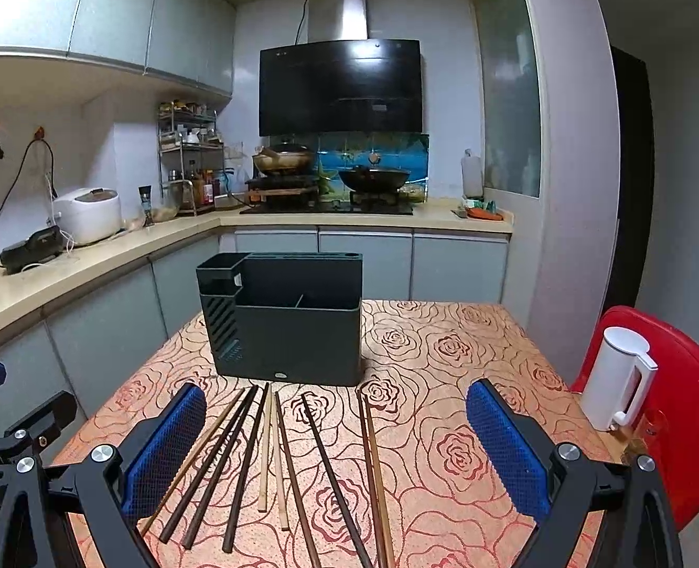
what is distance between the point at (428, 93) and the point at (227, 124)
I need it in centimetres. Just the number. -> 115.6
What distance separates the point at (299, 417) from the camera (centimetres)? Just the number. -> 35.7
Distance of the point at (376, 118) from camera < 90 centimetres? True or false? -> False.
